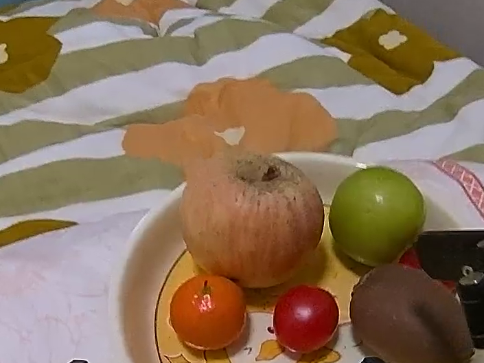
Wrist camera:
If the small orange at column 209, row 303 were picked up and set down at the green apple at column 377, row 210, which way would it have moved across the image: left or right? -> Right
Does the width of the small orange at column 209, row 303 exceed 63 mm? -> No
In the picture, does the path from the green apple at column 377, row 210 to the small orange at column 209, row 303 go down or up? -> Down
